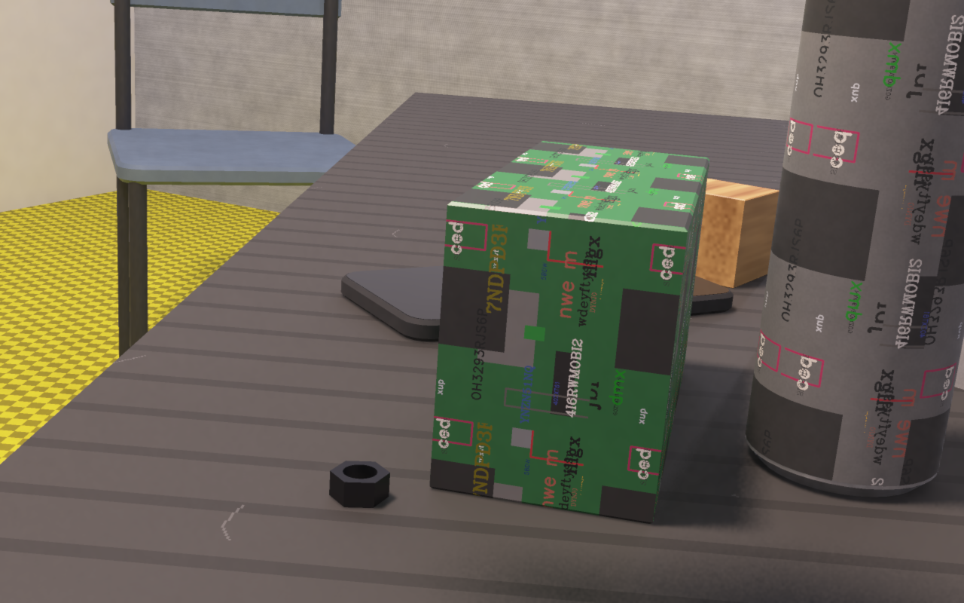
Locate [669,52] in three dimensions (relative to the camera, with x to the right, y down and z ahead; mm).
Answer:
(500, -662, 3115)

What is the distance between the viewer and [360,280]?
0.459 m

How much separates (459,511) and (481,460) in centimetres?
1.4

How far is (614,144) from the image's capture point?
0.970m

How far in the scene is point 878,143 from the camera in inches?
11.26

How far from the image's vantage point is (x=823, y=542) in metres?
0.285

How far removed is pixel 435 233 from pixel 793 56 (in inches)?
102.08

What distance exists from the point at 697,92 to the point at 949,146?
2.905 metres

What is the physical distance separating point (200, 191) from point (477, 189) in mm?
3727

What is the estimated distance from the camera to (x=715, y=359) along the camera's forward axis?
0.421 m

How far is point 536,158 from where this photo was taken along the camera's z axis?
0.355m

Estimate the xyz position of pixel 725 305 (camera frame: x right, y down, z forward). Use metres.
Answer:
(0.100, 0.002, 0.481)

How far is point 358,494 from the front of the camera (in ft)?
0.931

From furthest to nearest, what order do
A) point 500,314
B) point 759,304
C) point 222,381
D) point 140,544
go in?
point 759,304 > point 222,381 > point 500,314 > point 140,544

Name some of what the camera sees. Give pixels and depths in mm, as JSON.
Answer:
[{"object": "box", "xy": [567, 328], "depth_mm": 279}]

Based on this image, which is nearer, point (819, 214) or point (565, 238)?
point (565, 238)

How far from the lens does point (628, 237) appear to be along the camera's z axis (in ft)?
0.888

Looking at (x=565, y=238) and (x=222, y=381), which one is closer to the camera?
(x=565, y=238)
